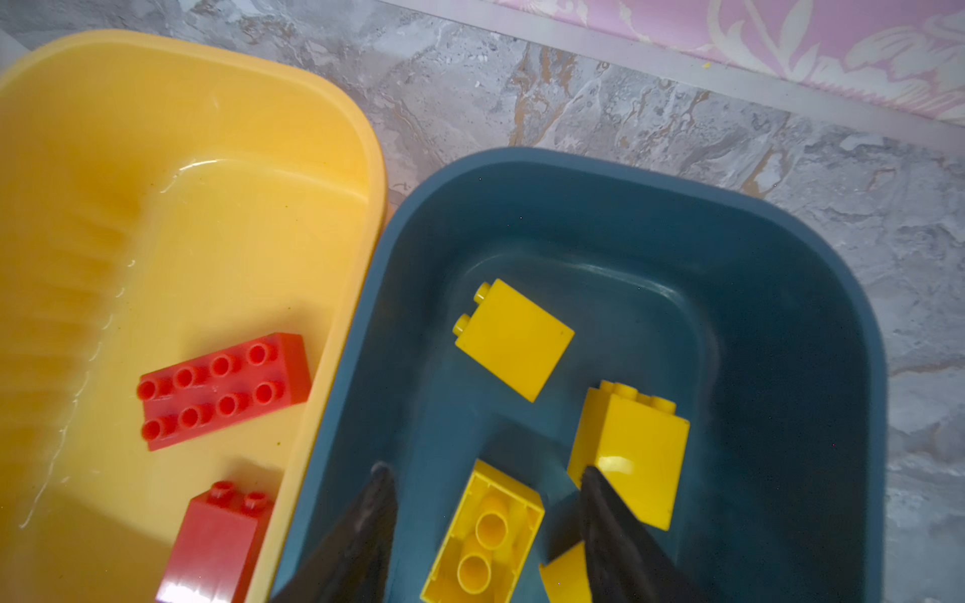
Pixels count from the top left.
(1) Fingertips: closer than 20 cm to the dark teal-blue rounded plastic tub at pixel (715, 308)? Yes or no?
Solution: yes
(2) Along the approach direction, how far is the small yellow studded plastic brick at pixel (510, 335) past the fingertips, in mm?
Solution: roughly 54 mm
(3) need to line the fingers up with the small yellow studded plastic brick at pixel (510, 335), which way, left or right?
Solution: right
